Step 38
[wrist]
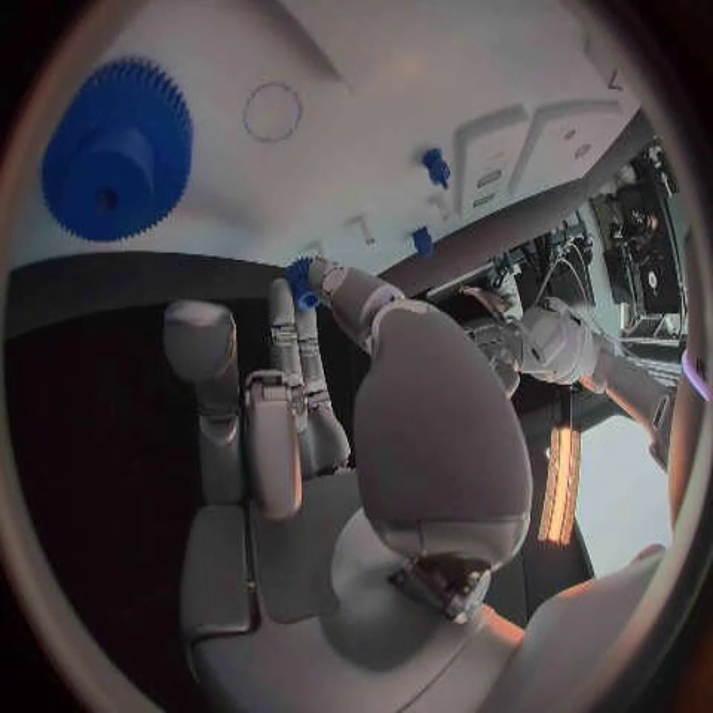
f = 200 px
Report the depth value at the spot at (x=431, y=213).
17.6cm

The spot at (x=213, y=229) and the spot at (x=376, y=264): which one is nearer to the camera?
The spot at (x=213, y=229)

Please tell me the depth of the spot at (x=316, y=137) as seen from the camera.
7.2cm

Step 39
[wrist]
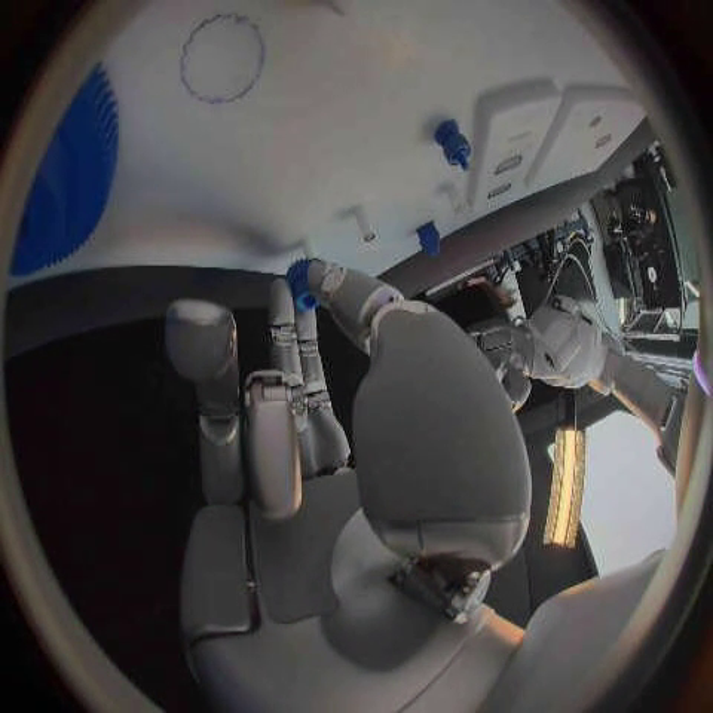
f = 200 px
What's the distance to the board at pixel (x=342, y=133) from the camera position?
6.5cm

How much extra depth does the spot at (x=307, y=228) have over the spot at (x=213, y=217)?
4.6cm

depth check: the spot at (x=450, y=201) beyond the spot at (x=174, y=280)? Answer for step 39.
Yes

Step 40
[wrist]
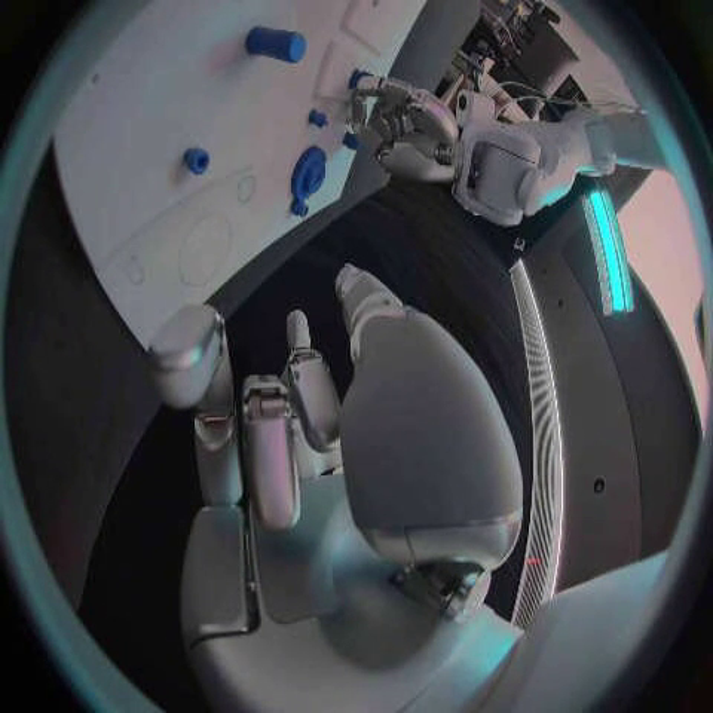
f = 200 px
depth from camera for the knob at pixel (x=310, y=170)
20.2cm

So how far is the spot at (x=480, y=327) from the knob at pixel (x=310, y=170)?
135.7cm

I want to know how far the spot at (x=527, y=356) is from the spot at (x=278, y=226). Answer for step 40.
210.6cm

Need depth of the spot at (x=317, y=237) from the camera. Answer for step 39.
13.5cm

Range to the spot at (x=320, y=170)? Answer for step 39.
8.1cm

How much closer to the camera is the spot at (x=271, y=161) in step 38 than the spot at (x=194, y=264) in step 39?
2.0cm

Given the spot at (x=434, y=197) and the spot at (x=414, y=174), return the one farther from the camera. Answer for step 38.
The spot at (x=434, y=197)

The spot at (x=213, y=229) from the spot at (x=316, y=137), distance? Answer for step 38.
7.4cm

